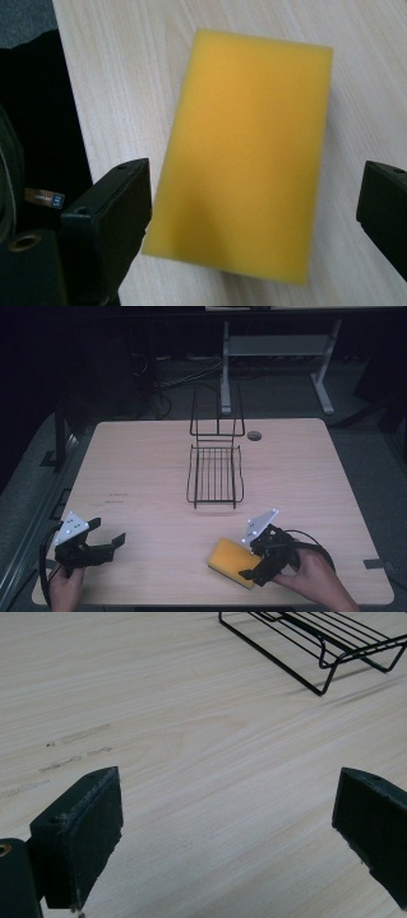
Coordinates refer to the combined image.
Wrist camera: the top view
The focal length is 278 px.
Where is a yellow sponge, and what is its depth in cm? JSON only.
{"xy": [247, 147], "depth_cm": 12.4}
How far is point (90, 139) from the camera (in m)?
0.162
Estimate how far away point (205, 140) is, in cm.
12.6
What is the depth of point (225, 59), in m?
0.134
